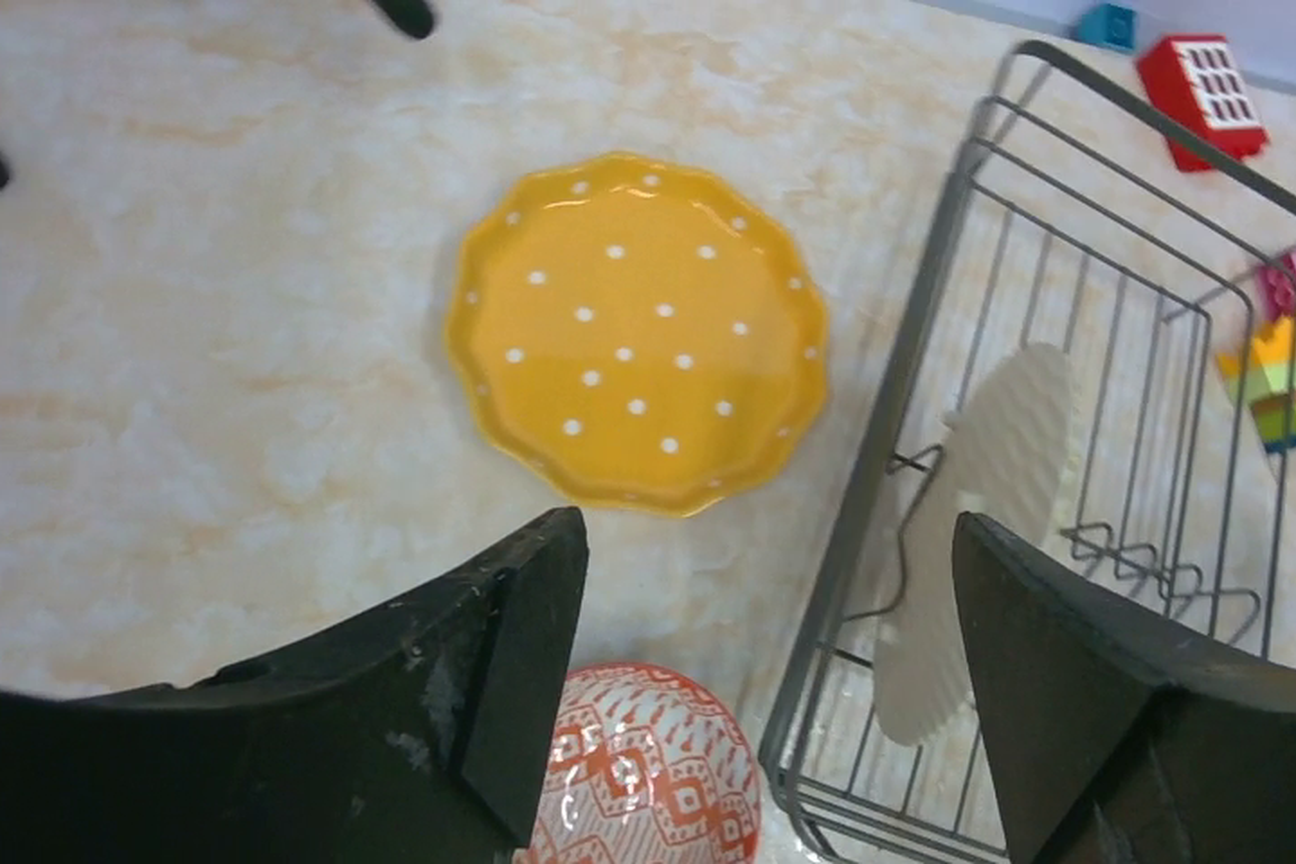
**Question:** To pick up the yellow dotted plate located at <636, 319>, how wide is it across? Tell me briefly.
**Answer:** Close to 19 centimetres.

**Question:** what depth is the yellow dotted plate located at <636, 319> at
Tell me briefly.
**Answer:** It's roughly 41 centimetres from the lens.

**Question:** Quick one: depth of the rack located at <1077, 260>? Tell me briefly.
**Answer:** It's 53 centimetres away.

